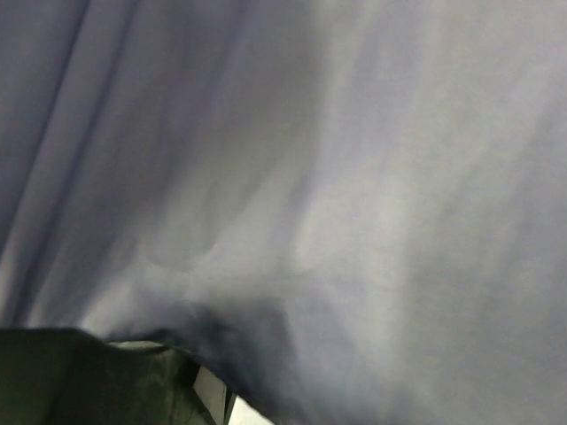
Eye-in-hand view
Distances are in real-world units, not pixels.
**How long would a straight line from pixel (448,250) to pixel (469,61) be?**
4.0 centimetres

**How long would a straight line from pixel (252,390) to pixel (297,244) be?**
3.0 centimetres

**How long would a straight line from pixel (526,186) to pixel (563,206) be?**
0.7 centimetres

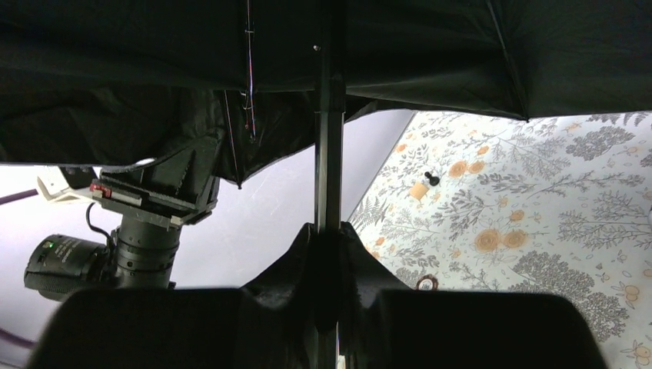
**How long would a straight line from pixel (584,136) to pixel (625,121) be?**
4.7 centimetres

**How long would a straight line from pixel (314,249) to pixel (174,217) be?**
23.3 centimetres

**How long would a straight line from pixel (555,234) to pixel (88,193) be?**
53.9 centimetres

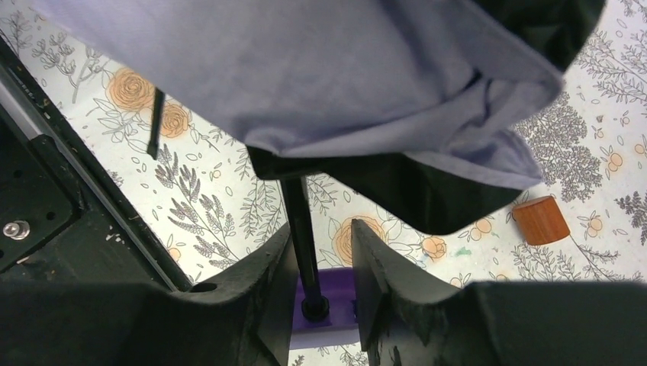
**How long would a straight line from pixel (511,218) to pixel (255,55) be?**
27.7 centimetres

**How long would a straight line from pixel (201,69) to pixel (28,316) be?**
3.0 centimetres

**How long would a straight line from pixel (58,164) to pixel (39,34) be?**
11.0 centimetres

